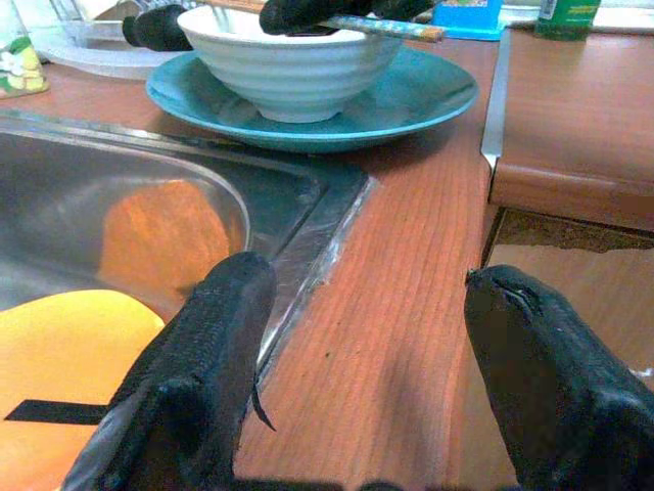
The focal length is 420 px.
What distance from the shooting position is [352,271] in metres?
0.193

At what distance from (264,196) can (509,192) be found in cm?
17.6

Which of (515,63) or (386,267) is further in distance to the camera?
(515,63)

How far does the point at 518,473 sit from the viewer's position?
0.074m

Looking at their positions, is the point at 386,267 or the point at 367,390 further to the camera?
the point at 386,267

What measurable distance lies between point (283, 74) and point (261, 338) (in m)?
0.195

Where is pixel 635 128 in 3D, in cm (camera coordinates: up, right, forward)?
(9.8, 24.8, 33.3)

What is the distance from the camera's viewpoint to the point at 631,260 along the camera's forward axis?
1.039ft

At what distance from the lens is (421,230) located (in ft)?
0.715

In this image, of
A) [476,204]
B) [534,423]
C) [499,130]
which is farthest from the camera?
[499,130]

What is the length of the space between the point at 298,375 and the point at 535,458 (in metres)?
0.094

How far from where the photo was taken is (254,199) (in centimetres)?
23.5

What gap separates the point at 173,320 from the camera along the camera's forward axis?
7.3 centimetres

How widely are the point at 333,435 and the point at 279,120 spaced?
22.7 centimetres

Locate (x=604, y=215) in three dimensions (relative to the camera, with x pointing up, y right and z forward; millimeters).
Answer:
(23, 190, 283)

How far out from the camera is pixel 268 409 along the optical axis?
0.140 m

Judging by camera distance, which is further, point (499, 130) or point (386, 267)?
point (499, 130)

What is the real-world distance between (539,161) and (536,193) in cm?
2.3

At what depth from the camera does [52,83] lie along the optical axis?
1.382 feet

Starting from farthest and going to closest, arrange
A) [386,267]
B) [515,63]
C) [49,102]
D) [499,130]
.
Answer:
[515,63]
[49,102]
[499,130]
[386,267]

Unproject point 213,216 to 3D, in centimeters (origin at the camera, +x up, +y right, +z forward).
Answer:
(2.1, -7.8, 27.0)

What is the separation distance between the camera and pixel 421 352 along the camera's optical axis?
6.21 inches

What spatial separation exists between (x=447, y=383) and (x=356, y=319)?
0.141 feet
